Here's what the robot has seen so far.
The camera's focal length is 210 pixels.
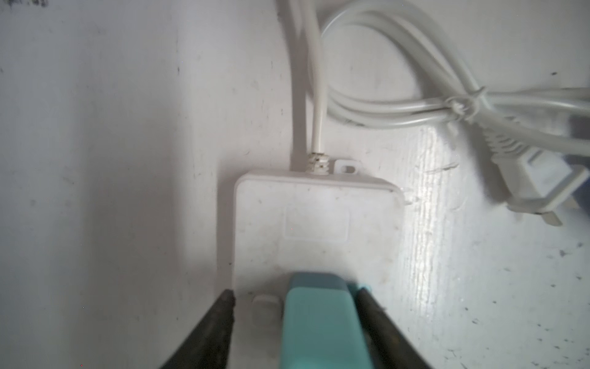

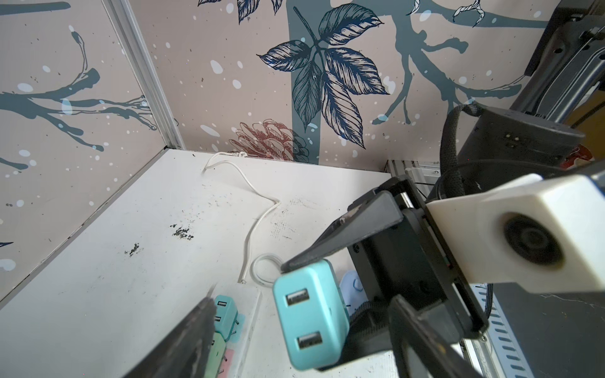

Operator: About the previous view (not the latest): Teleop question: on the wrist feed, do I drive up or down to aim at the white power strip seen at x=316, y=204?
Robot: Up
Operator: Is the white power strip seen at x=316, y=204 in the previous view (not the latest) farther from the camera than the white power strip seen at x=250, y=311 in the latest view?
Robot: No
